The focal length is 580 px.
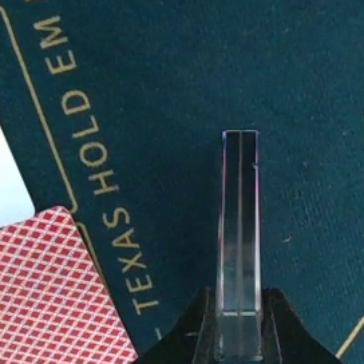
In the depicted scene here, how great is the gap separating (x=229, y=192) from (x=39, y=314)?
8.0 cm

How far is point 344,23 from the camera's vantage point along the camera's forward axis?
14.8 centimetres

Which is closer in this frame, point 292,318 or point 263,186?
point 292,318

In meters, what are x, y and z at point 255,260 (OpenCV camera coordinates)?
(0.017, 0.019, 0.135)

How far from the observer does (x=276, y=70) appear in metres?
0.154

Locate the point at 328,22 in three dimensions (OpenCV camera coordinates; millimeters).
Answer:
(38, -42, 149)

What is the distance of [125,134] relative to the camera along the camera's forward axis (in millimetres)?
166

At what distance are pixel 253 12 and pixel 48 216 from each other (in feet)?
0.272

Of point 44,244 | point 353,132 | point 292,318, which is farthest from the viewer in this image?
point 44,244

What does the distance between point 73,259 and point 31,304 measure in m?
0.022

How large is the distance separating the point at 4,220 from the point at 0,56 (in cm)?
4.7

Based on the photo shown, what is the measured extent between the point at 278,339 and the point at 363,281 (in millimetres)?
73

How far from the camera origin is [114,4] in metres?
0.158

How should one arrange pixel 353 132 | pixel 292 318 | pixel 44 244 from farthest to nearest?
pixel 44 244 > pixel 353 132 > pixel 292 318

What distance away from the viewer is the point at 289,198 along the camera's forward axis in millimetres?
162

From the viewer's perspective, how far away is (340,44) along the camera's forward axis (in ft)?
0.491

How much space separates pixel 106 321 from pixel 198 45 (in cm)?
8.8

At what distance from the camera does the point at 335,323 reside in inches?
6.65

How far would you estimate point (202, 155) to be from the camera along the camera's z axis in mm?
164

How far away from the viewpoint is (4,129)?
0.564 feet

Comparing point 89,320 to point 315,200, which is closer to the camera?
point 315,200

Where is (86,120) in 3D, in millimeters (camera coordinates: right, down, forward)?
(-26, -17, 167)
